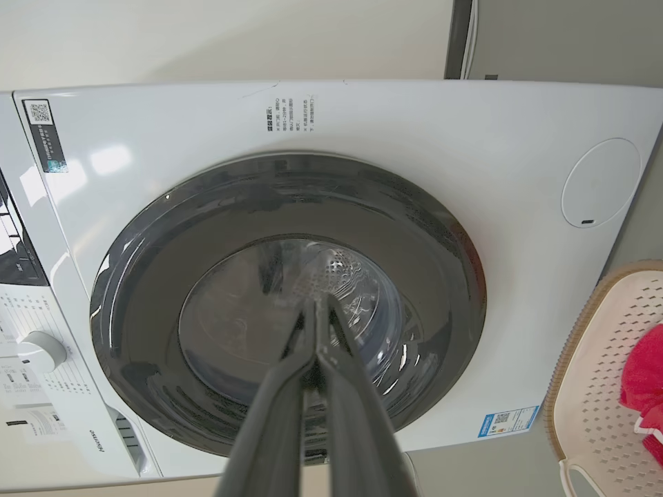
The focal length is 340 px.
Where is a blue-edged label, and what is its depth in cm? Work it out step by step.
Location: (508, 422)
Endpoints: (481, 426), (535, 417)
Size in pixels = √((535 − 481)² + (426 − 417)²) = 55 px
Real size ≈ 10.7 cm
Distance from the camera = focal length × real size ÷ size in pixels = 340 × 10.7 ÷ 55 = 66.1 cm
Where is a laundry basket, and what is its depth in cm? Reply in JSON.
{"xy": [597, 444], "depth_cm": 42.3}
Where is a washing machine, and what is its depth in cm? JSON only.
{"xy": [164, 206], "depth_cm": 34.8}
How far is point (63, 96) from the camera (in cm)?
31.8
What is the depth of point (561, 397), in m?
0.439
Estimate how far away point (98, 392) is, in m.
0.525
